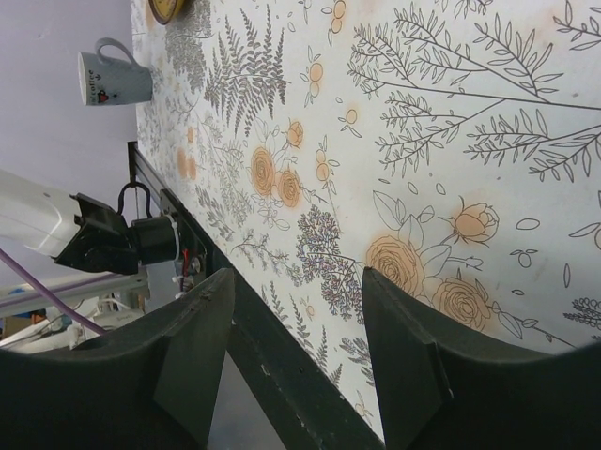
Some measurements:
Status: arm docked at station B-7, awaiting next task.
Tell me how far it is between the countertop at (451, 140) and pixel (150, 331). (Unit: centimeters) roughly 13.8 centimeters
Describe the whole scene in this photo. A light surface printed with outlined leaves, branches and orange-tinted roses fills most of the view, seen at a tilted angle. A pale mug sits near the upper left, and a white and black device is at the left edge. Two dark gripper fingers reach in from the bottom.
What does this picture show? It shows a gripper's two dark fingers over a floral-patterned surface, with a mug and some equipment off to the left.
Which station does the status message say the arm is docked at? The arm is docked at station B-7.
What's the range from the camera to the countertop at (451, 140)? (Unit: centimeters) Close to 15.8 centimeters.
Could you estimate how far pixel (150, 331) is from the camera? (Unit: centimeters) I'd say 8.3 centimeters.
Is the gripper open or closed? The gripper is open.
